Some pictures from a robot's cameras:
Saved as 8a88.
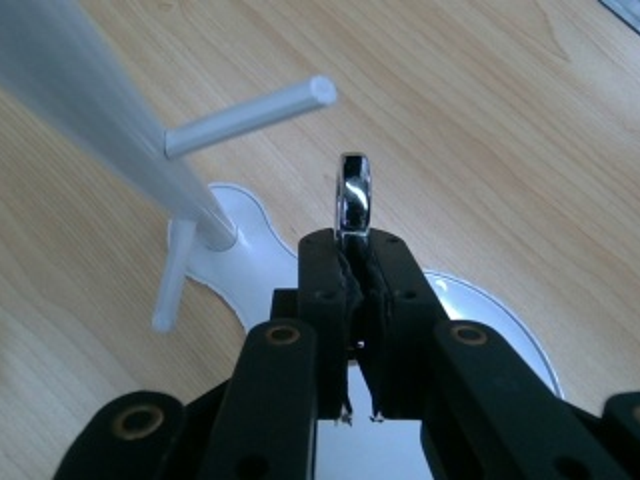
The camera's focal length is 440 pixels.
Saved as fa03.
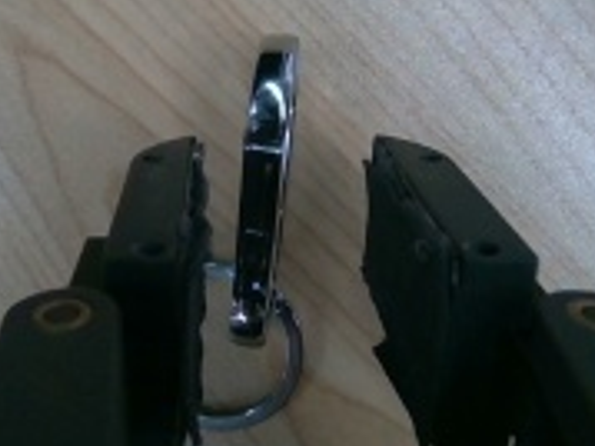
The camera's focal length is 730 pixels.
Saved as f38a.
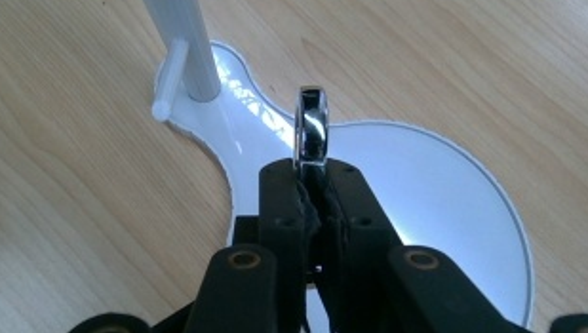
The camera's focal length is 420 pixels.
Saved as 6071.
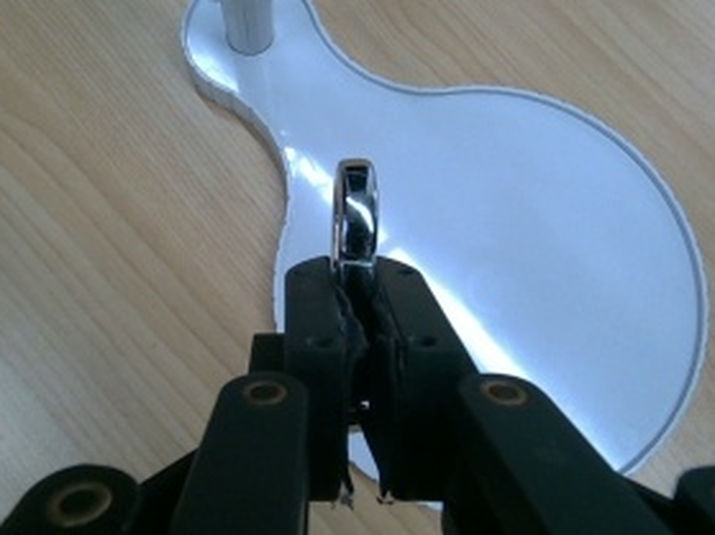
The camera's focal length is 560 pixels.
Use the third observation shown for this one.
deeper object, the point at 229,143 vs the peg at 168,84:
the point at 229,143
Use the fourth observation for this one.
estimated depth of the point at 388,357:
84 millimeters
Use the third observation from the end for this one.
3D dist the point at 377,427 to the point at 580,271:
43 millimeters
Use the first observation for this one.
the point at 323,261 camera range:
95 millimeters
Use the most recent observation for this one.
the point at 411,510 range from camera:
219 millimeters
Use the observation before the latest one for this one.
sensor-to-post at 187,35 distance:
170 millimeters
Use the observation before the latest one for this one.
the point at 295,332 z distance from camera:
77 millimeters
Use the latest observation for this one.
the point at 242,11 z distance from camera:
205 millimeters
